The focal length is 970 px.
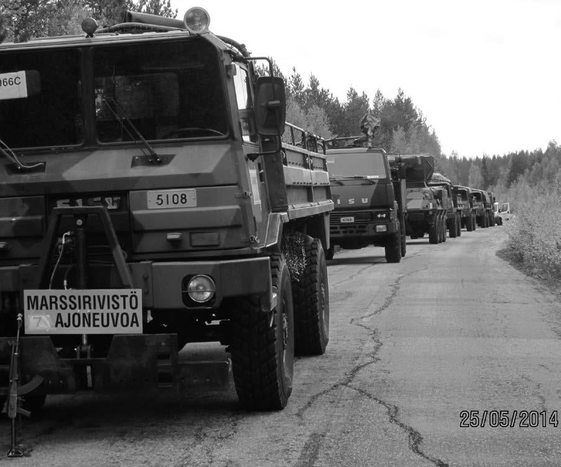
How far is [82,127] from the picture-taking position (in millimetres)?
5855

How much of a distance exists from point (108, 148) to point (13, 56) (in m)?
0.85

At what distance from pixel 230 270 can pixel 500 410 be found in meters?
2.05

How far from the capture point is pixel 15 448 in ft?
17.0

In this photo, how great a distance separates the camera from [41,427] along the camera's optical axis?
5.95 meters

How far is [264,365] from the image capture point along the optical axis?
591 cm

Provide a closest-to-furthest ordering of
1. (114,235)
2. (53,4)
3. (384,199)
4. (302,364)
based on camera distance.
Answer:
(114,235), (302,364), (384,199), (53,4)

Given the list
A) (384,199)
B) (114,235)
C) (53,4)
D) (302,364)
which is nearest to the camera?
(114,235)

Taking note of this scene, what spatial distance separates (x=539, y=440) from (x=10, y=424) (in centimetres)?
320

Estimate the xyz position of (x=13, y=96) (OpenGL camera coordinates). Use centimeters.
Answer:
(-162, 83, -589)

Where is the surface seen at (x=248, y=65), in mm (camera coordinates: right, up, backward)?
(-224, 1165, -6699)

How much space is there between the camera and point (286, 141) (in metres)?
8.45

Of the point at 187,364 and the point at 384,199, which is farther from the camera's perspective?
the point at 384,199

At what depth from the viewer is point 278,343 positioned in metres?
6.00

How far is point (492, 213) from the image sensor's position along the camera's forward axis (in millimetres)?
63844

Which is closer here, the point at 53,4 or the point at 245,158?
the point at 245,158

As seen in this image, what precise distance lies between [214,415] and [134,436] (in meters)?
0.66

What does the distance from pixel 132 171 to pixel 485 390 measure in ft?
9.83

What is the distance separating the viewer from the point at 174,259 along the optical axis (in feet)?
18.3

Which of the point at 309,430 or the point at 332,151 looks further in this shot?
the point at 332,151

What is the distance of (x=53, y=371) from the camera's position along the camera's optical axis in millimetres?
5324

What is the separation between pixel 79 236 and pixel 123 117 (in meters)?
0.86

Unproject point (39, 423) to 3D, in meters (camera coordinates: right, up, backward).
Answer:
(-1.51, -1.20, -6.07)
